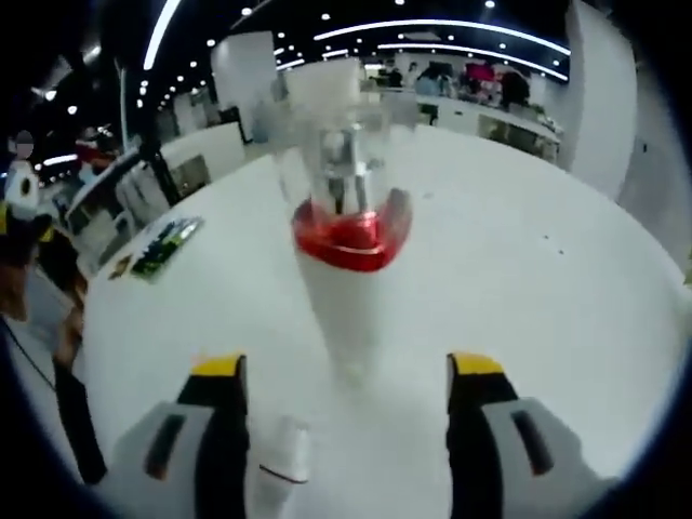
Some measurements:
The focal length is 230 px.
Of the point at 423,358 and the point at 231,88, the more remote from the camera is the point at 231,88.
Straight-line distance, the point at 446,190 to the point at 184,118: 557.6 cm.
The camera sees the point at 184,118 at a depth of 325.4 cm.
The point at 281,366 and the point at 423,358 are 11.1 cm apart.
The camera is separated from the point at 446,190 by 33.6 cm.
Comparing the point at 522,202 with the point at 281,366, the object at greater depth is the point at 522,202.
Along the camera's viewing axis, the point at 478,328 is 16.6 cm out.
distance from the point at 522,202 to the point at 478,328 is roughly 29.1 cm
